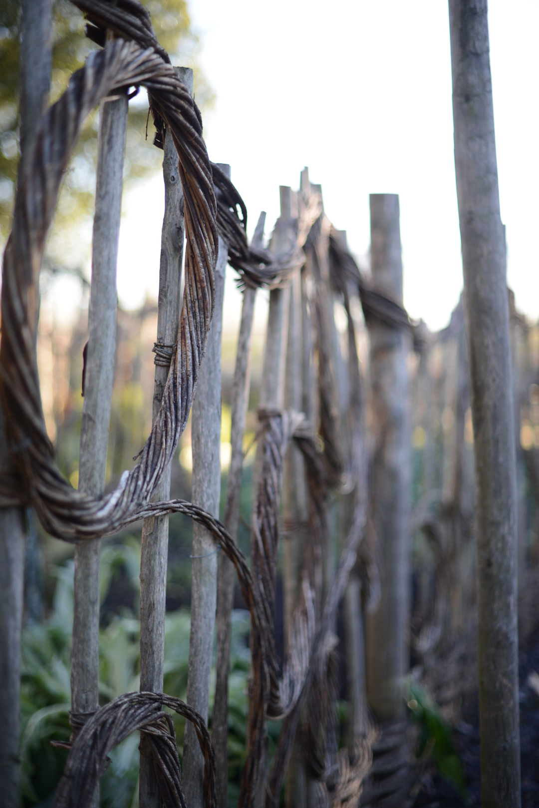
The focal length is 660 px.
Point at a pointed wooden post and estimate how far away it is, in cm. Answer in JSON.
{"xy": [275, 364], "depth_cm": 117.0}
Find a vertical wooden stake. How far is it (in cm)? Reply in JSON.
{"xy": [203, 537], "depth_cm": 88.8}
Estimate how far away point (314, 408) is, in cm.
139.0
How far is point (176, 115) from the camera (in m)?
0.727
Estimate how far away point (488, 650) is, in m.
0.997
